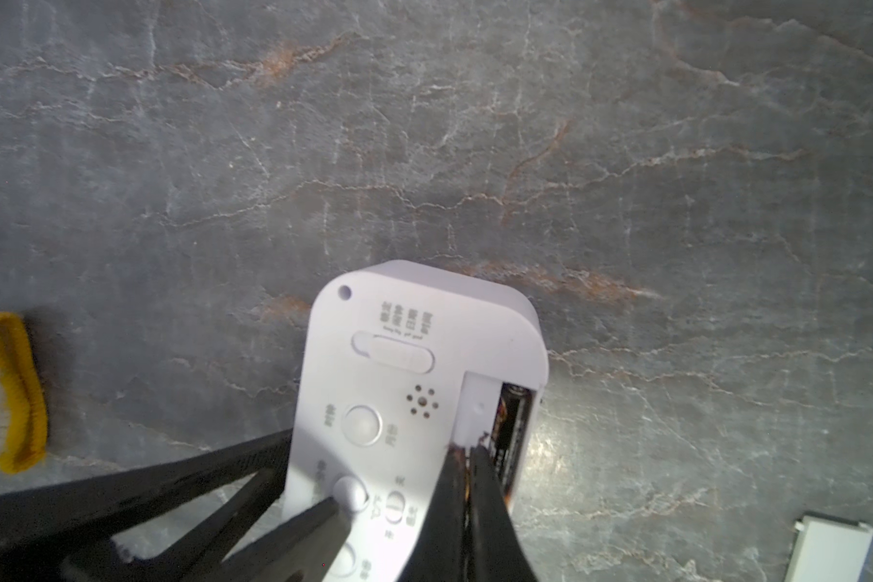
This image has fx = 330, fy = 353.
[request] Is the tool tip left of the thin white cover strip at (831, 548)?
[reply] yes
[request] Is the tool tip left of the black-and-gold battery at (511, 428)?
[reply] yes
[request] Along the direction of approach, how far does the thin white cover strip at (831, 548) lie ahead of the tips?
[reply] approximately 1.3 cm
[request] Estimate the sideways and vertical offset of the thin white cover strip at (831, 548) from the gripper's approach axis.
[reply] 14.9 cm right, 6.3 cm down
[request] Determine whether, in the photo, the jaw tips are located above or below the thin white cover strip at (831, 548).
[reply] above
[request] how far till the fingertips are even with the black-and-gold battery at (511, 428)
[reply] approximately 0.7 cm
